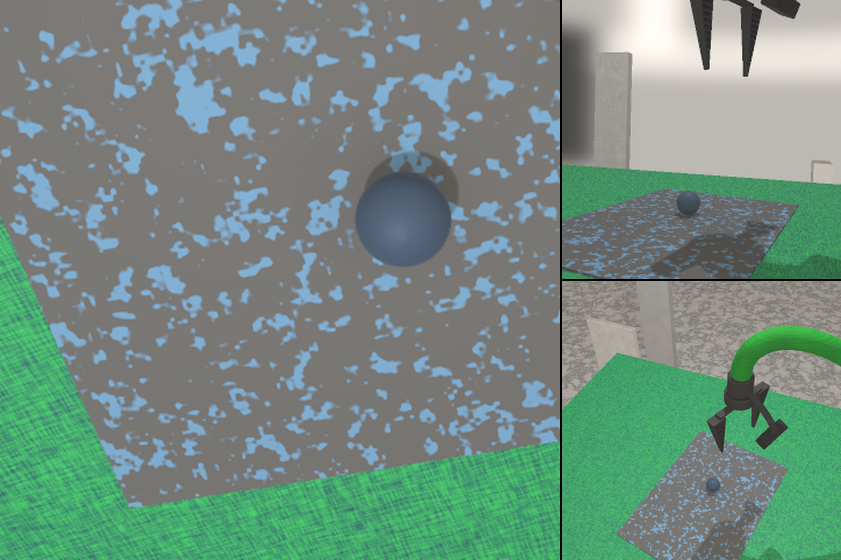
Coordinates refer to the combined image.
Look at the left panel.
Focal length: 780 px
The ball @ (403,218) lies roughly 8.0 inches from the fingertips.
